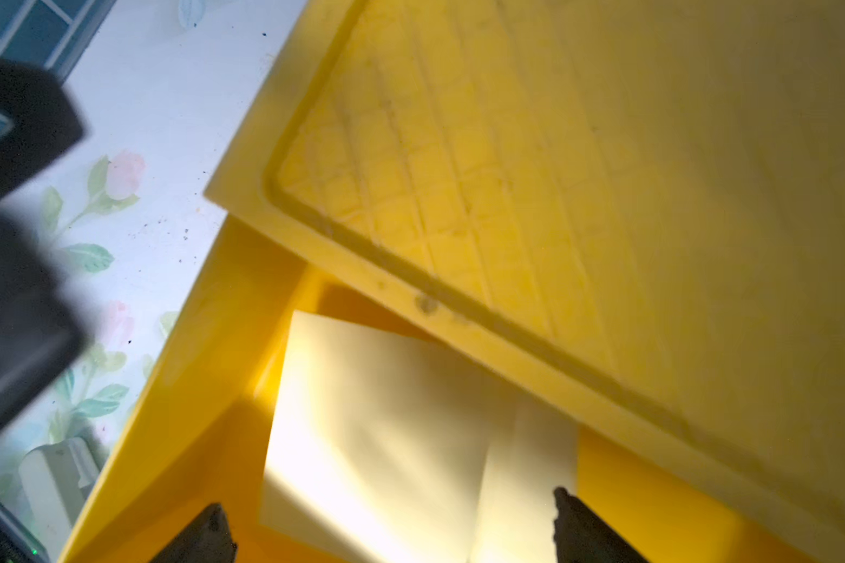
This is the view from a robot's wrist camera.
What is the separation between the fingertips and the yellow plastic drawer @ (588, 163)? The gap is 3.7 inches.
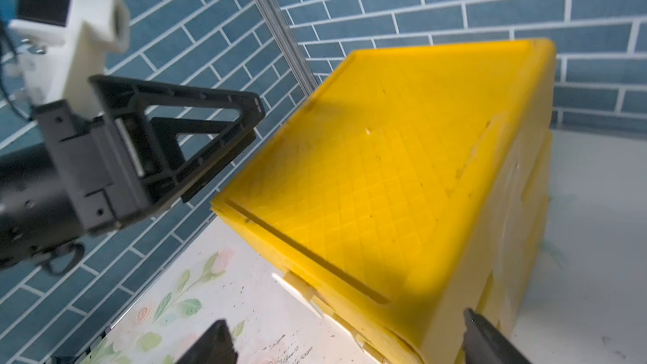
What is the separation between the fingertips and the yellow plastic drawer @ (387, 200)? The gap is 3.1 inches.
